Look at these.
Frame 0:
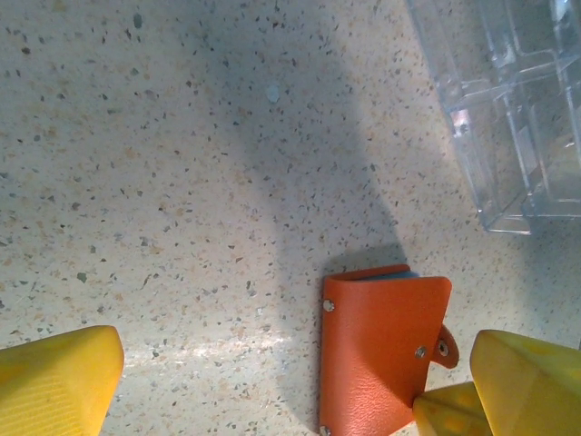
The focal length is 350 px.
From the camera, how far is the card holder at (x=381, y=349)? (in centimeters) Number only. 20.0
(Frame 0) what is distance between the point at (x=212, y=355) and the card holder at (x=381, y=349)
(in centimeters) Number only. 9.5
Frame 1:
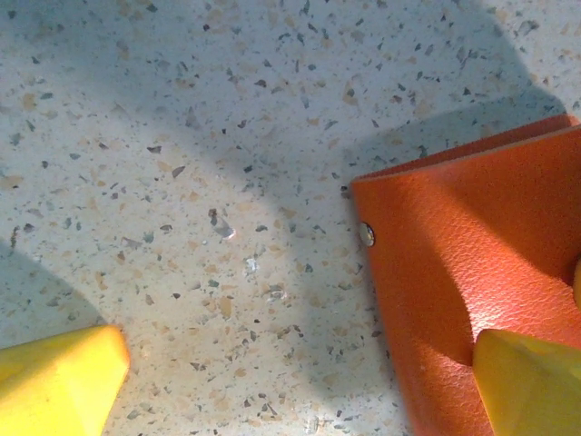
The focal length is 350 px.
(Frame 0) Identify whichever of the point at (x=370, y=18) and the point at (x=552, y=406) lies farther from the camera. point at (x=370, y=18)
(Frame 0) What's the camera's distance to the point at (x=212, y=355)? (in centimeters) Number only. 17.3
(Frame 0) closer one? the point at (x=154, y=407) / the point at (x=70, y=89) point at (x=70, y=89)
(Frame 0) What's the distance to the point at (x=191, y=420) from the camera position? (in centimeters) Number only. 17.2
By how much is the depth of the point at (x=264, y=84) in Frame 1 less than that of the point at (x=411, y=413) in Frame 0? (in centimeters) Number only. 13.4
